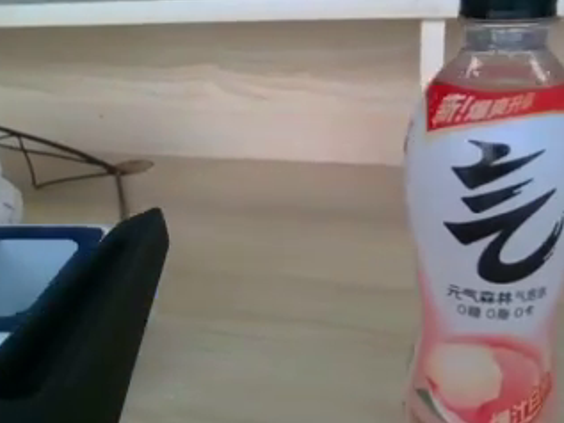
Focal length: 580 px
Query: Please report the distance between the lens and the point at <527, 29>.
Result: About 0.161 metres
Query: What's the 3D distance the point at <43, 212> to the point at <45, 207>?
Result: About 0.010 metres
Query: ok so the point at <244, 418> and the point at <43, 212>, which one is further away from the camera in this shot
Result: The point at <43, 212>
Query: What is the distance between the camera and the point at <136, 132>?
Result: About 0.701 metres
